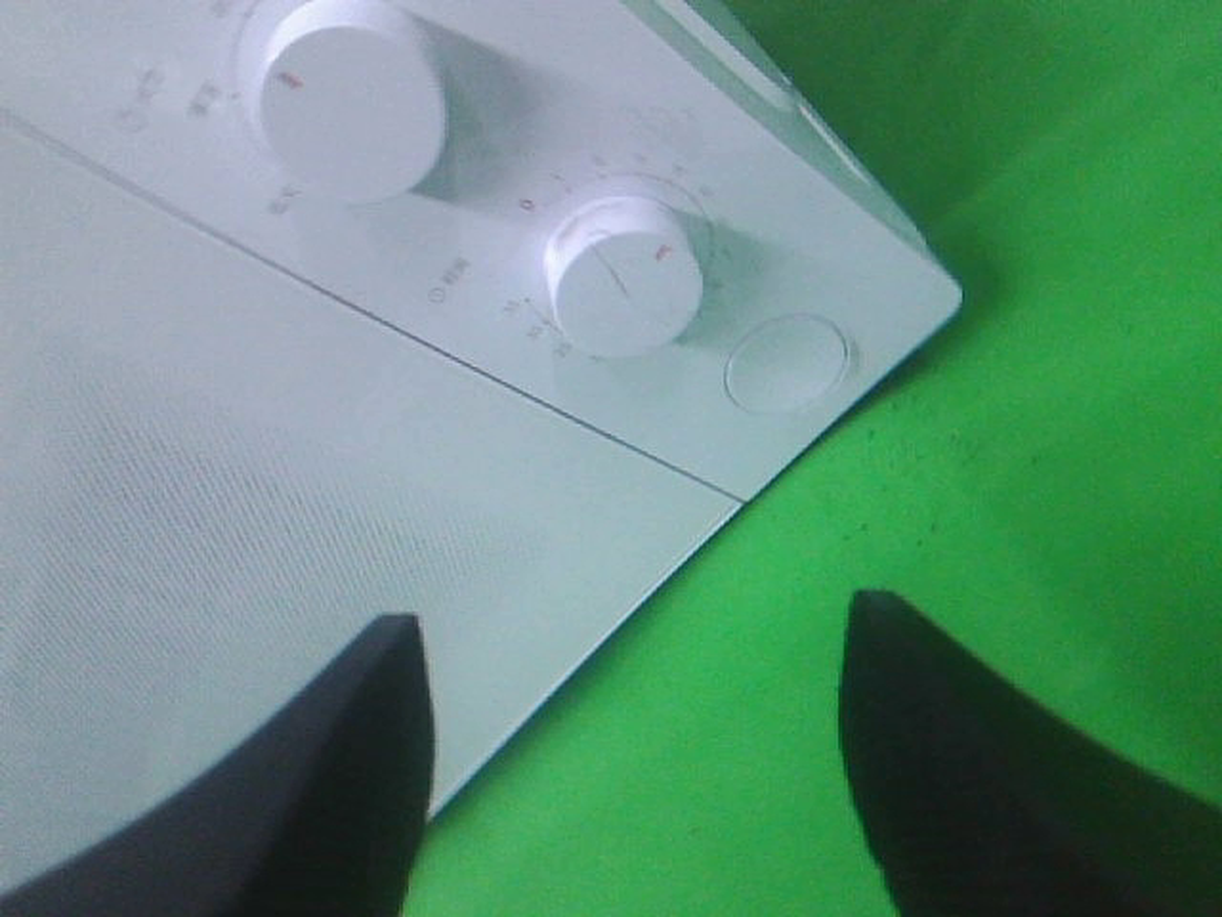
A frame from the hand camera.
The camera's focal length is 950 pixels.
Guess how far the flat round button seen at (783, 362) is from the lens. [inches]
~10.3 inches
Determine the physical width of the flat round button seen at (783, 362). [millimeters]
~34 millimeters
